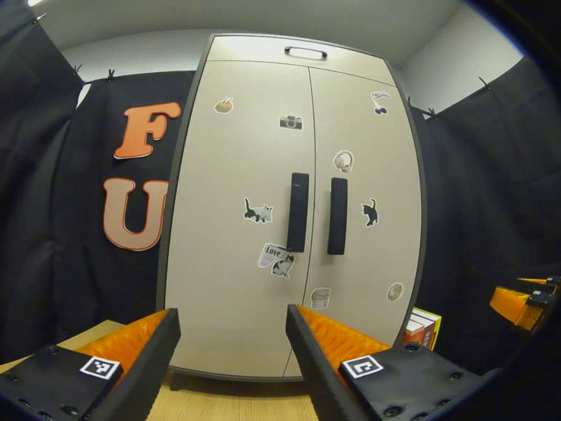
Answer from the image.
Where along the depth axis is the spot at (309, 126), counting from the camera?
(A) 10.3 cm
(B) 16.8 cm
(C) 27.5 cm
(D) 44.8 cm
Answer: (D) 44.8 cm
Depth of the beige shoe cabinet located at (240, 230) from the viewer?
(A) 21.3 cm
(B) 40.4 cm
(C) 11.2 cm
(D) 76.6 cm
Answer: (B) 40.4 cm
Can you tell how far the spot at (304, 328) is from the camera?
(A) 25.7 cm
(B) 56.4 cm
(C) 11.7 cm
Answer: (C) 11.7 cm
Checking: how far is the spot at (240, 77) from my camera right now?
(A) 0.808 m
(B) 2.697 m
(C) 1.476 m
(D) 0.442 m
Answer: (D) 0.442 m
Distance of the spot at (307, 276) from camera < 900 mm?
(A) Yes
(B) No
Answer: (A) Yes
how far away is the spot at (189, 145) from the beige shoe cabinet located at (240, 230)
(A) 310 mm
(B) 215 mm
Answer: (B) 215 mm
